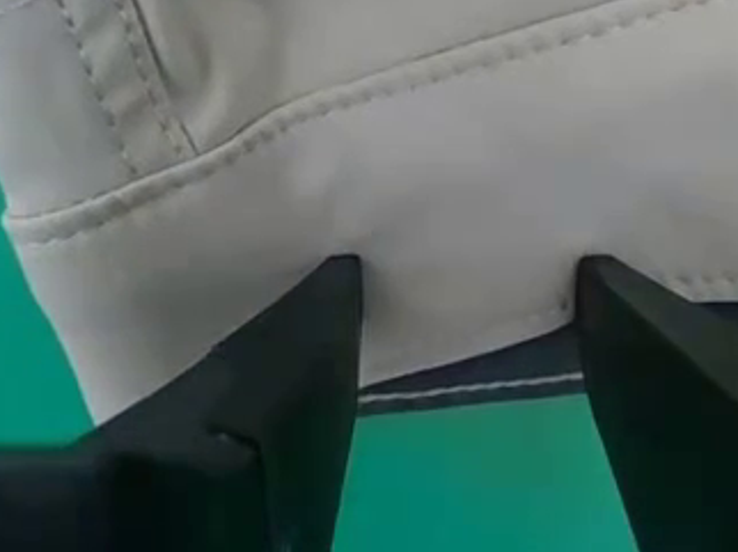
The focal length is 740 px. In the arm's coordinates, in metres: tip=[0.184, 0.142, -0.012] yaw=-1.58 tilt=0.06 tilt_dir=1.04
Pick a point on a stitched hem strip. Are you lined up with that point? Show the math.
Stitched hem strip: pixel (466, 271)
Going straight down, the gripper lands at: (476, 292)
Gap right in the image ≈ -0.002 m
Gap up in the image ≈ 0.003 m
Image right, in the arm's axes = (cos(yaw), sin(yaw)) = (cos(-1.58), sin(-1.58)) = (-0.009, -1.000)
Image up, in the arm's axes = (-sin(yaw), cos(yaw)) = (1.000, -0.009)
Move = gap right × image right + gap up × image up = -0.002 × (-0.009, -1.000) + 0.003 × (1.000, -0.009) = (0.003, 0.002) m
Target = tip + move = (0.184, 0.142) + (0.003, 0.002) = (0.187, 0.144) m
Distance to move = √(0.003² + 0.002²) = 0.004 m
Lined up (within 0.02 m)? 0.004 < 0.02, so yes
